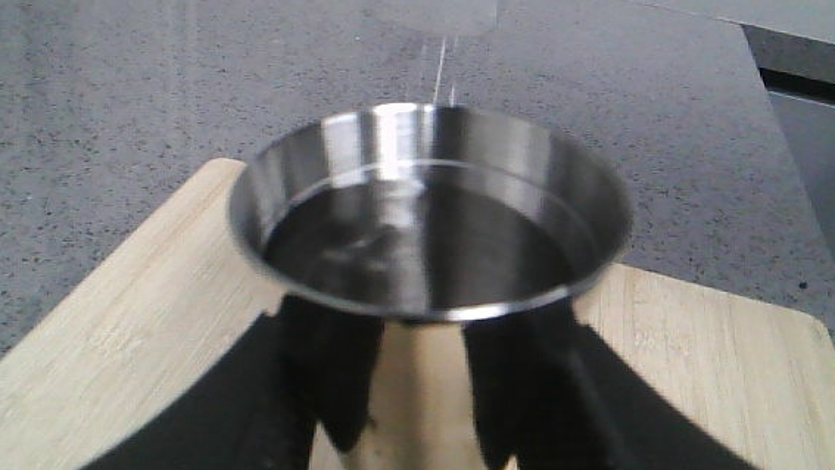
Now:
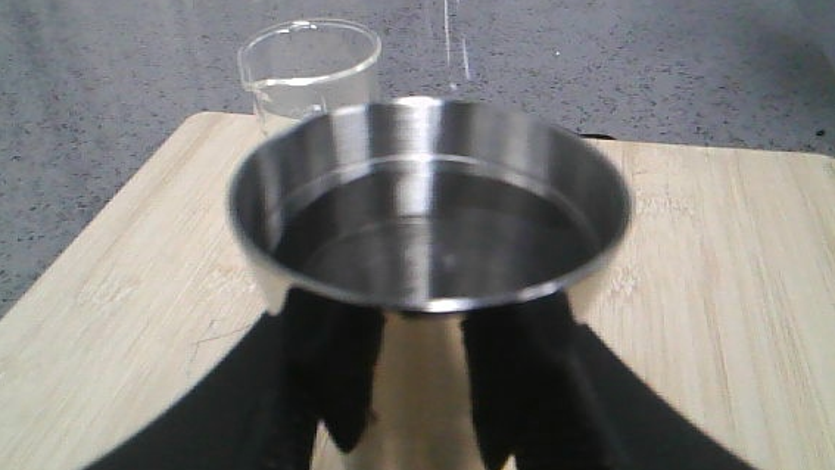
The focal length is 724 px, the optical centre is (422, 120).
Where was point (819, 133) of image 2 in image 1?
[801, 285]
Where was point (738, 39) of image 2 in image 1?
[732, 172]
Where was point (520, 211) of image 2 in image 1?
moved
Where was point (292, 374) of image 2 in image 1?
on the gripper
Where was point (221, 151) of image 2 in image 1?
hidden
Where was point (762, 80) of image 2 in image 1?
[752, 219]
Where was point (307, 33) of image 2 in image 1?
moved
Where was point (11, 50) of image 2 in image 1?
[28, 48]
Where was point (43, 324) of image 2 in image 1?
[52, 365]
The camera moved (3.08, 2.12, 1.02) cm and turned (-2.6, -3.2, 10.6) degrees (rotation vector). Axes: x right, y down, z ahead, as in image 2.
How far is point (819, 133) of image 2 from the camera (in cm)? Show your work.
In image 1: (801, 285)
Lens distortion: small
With the camera's turn undone = (801, 285) rotated by (2.6, 3.2, -10.6) degrees = (873, 178)
Disparity in x = 873 − 819 = 54 px
Pixels from centre = 873 − 422 = 451 px
Depth = (focal length × move right − pixels from centre × move ahead) / disparity = (724 × 3.08 − 451 × 1.02) / 54 = (2229.92 − 460.02) / 54 = 1769.9 / 54 = 32.8 cm
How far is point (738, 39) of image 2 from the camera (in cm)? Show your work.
In image 1: (732, 172)
Lens distortion: small
With the camera's turn undone = (732, 172) rotated by (2.6, 3.2, -10.6) degrees = (782, 77)
Disparity in x = 782 − 738 = 44 px
Pixels from centre = 782 − 422 = 360 px
Depth = (focal length × move right − pixels from centre × move ahead) / disparity = (724 × 3.08 − 360 × 1.02) / 44 = (2229.92 − 367.2) / 44 = 1862.72 / 44 = 42.3 cm
